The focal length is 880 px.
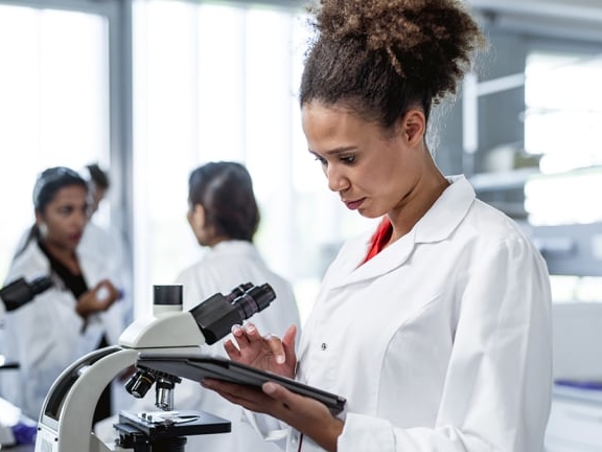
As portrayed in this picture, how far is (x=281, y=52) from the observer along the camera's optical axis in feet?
15.8

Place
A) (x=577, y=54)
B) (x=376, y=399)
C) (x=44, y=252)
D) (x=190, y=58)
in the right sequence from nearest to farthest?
1. (x=376, y=399)
2. (x=44, y=252)
3. (x=190, y=58)
4. (x=577, y=54)

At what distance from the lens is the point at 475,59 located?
1.40 meters

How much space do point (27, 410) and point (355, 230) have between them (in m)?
2.09

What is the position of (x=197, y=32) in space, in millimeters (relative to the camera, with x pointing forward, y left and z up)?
(4578, 540, 1001)

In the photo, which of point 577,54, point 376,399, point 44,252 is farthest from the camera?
point 577,54

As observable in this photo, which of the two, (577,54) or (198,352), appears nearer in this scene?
(198,352)

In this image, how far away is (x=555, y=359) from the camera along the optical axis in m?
3.31

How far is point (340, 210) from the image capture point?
4.90 metres

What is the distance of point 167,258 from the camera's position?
4.58m

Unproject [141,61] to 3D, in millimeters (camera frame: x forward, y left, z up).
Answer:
(4557, 826, 853)

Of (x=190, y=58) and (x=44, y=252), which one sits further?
(x=190, y=58)

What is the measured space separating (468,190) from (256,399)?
465 mm

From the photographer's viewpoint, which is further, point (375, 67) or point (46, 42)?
point (46, 42)

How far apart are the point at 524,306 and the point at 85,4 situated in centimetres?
380

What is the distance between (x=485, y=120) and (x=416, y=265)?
414 cm

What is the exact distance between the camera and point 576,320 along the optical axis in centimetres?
335

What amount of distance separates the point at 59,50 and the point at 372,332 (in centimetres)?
357

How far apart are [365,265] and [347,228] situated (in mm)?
3578

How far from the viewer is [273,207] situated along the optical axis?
15.6 feet

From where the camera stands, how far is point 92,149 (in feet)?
14.9

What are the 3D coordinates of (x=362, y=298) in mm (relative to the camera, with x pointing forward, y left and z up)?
(1344, -92, -110)

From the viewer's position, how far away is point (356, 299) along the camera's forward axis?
1351mm
